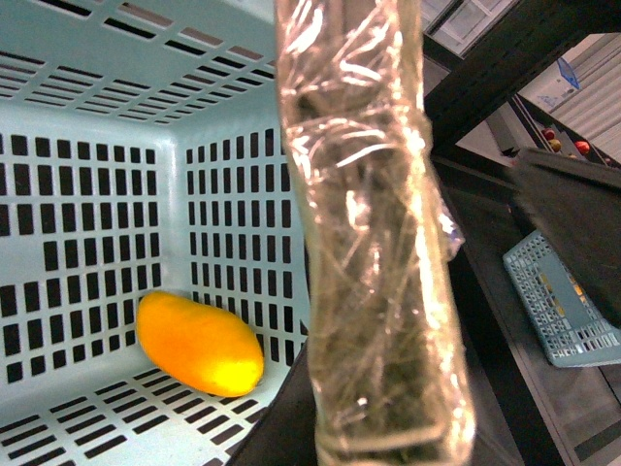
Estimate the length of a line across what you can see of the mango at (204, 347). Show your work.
Physical size ≈ 10.2 cm
Opposite edges: (136, 326), (264, 367)
Size in the image = √((264 − 136)² + (367 − 326)²) = 134 px
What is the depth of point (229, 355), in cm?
26.2
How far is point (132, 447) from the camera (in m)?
0.22
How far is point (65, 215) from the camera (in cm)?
27.4
